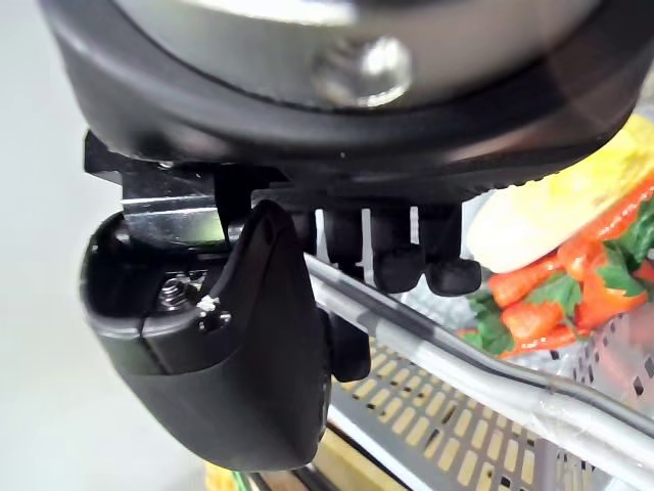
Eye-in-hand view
With pixel (x=249, y=257) as zero, what's the depth of pixel (x=441, y=206) (centimetres)?
5.9 centimeters

With pixel (x=442, y=37) as zero, what's the depth of pixel (x=408, y=194) (centimetres)?
3.8 centimeters

Determine whether pixel (x=286, y=368) is positioned at a distance of less than 17 centimeters from the camera. (yes/no)
yes

What distance is pixel (x=213, y=452) from the camera at (centimetres)?
7.2 centimeters

What's the depth to pixel (x=290, y=398) (centimetres)?
7.1 centimeters

Length of the straight line joining pixel (x=290, y=398) and pixel (x=286, y=368) (centimetres)?
0.9 centimeters

